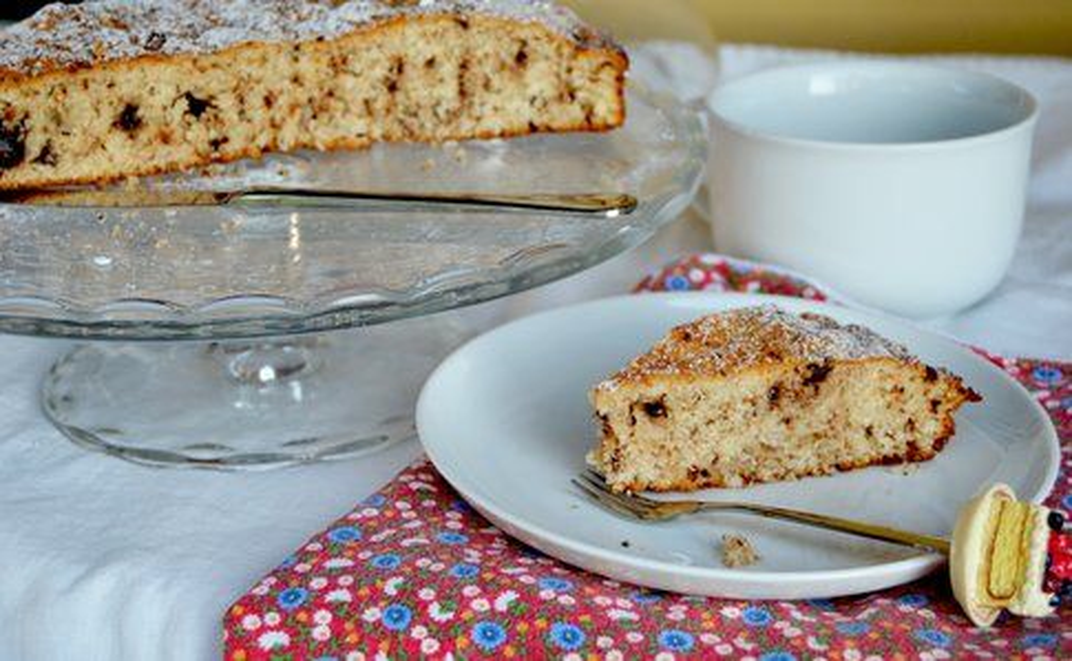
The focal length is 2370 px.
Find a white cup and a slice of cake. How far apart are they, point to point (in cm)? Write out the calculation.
White cup: at (874, 177), depth ≈ 84.7 cm
Slice of cake: at (768, 403), depth ≈ 71.5 cm
Gap across the image ≈ 9.2 cm
Depth gap = 84.7 - 71.5 = 13.2 cm
Total distance = √(gap across the image² + depth gap²) = √(9.2² + 13.2²) = 16.1 cm
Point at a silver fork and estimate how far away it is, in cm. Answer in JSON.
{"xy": [745, 507], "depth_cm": 68.3}
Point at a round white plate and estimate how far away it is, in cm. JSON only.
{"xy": [551, 432], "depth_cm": 74.1}
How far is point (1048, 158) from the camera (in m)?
0.985
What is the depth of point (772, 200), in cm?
87.1
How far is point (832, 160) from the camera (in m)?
0.848
